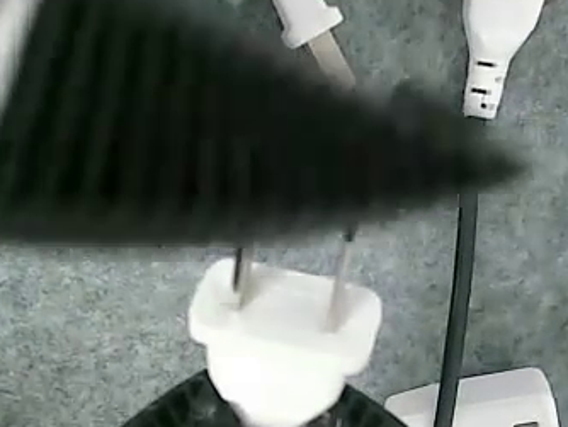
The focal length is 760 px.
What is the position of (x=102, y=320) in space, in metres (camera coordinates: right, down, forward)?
(-0.052, 0.031, 0.221)

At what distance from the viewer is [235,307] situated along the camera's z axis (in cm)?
10.4

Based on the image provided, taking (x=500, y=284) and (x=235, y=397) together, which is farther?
(x=500, y=284)

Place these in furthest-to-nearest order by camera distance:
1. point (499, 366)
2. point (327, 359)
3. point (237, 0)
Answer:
point (499, 366) > point (237, 0) > point (327, 359)

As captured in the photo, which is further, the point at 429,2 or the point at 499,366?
the point at 499,366

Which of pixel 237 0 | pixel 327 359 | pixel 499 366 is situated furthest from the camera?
pixel 499 366

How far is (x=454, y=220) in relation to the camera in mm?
219

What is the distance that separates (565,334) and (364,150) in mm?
179

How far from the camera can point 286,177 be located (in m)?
0.068

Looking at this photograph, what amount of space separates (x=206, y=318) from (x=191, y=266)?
0.379 feet

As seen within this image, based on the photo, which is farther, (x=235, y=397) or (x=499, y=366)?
(x=499, y=366)

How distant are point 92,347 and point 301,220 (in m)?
0.167

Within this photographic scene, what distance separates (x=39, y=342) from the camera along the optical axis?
221mm

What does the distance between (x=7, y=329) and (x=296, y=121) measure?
0.176 m

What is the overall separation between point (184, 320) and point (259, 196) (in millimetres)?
160

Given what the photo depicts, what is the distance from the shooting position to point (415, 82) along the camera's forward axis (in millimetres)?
210

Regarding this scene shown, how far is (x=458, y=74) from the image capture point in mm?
210

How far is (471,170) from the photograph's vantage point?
8.0 centimetres

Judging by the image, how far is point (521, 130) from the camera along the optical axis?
21.4cm

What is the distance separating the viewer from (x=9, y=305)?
8.61 inches

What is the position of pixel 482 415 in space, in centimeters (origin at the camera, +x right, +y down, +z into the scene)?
(5.6, 5.7, 20.9)

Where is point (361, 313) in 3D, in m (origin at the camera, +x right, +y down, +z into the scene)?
(0.011, 0.014, 0.106)
